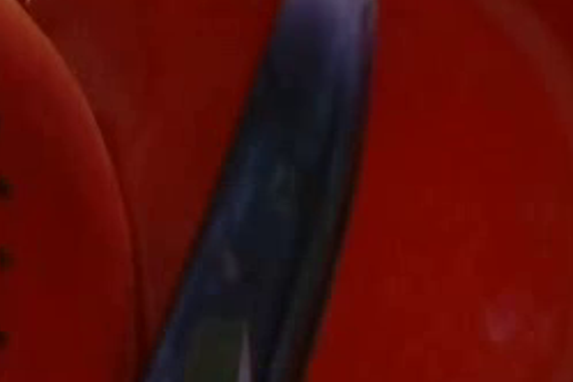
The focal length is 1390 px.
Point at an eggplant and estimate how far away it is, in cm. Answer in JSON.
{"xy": [261, 265], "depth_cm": 34.9}
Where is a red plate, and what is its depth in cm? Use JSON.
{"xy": [521, 327], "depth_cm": 37.0}
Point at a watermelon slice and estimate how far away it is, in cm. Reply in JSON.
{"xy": [14, 327], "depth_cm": 32.2}
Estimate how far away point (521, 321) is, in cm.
37.1
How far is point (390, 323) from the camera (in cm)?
37.5
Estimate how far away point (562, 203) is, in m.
0.379
